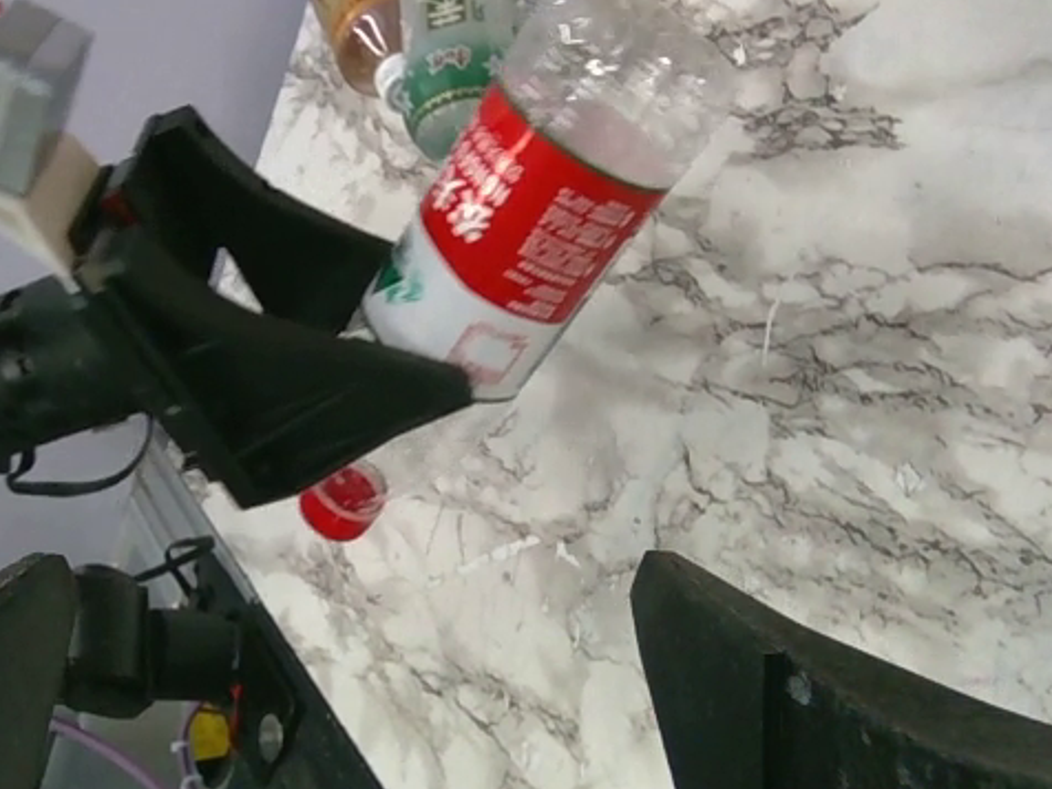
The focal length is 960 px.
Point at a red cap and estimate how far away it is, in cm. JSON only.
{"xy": [354, 498], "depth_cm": 39.3}
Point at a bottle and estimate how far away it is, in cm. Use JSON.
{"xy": [608, 98], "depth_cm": 26.0}
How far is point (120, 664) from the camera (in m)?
0.591
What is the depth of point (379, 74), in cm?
54.8
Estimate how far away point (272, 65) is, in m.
0.808
